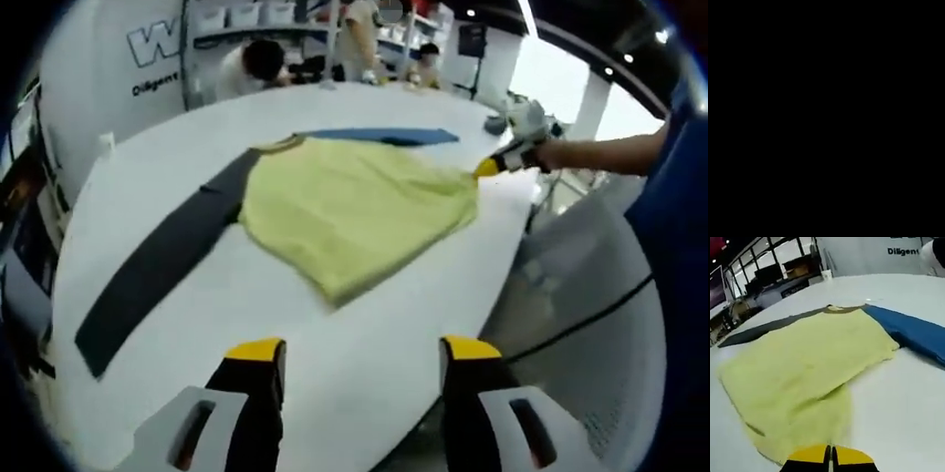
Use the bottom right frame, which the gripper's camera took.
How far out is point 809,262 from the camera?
2607 mm

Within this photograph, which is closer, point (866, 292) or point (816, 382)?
point (816, 382)

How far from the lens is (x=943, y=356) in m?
0.19

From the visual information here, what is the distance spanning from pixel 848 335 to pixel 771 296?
2289mm

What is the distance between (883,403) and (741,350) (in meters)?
0.42

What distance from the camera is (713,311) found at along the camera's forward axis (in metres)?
0.69

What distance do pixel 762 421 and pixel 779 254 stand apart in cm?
442.2

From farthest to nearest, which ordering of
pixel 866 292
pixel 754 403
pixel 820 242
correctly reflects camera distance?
pixel 820 242
pixel 866 292
pixel 754 403

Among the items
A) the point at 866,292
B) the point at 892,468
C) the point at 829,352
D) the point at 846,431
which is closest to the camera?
the point at 892,468

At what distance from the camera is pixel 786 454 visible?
0.14 m

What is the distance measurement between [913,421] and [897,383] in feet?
0.19

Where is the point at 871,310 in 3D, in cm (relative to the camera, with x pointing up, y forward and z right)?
(11.3, 38.4, 11.3)

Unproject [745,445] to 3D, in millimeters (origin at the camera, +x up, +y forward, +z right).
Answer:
(-114, 158, -106)

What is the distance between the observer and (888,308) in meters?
0.40

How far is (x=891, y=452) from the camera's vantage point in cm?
11.7

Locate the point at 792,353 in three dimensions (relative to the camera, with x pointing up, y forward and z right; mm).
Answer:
(2, 305, -67)

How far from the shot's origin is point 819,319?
0.42 meters

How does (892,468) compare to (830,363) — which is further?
(830,363)

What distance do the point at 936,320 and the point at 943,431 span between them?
26.7 centimetres

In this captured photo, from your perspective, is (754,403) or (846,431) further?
(754,403)

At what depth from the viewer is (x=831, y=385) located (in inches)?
7.96

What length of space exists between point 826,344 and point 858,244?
267.7 centimetres

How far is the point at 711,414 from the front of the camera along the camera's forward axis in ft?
0.73
